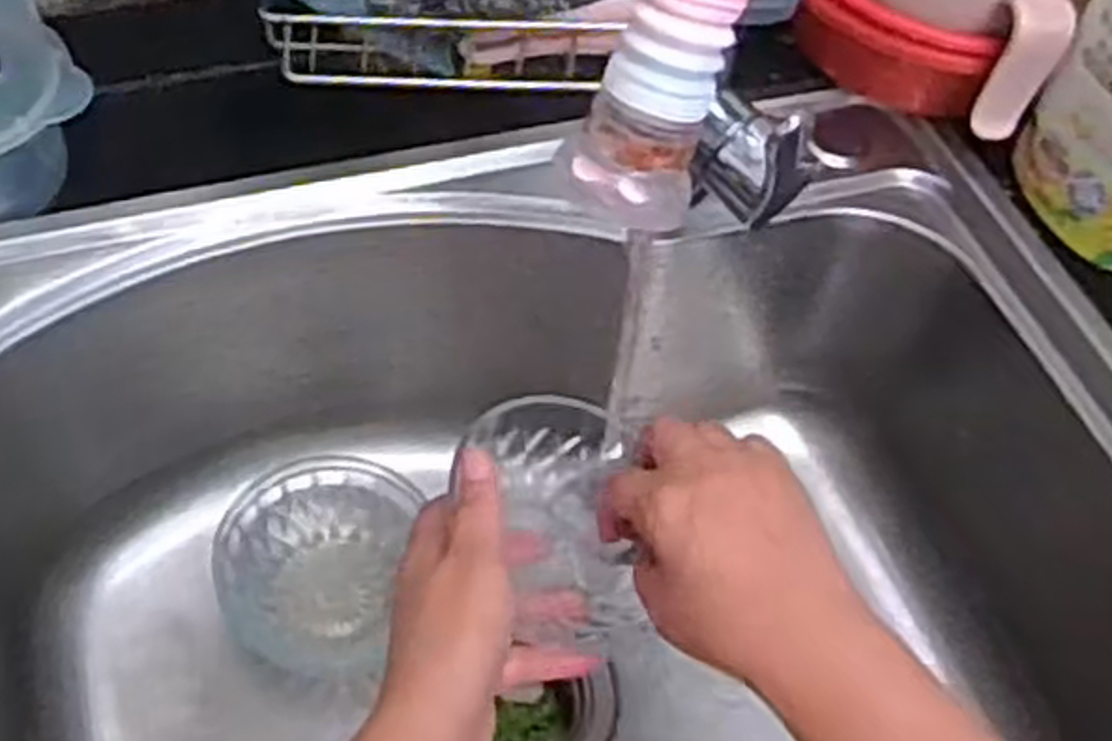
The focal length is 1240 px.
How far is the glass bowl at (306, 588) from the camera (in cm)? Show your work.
Edges: (317, 457), (319, 687)
Real size ~ 12.8 cm
Apparent size = sqrt((319 - 317)**2 + (687 - 457)**2) = 230 px
Distance = focal length * real size / apparent size = 1240 * 12.8 / 230 = 69.0 cm
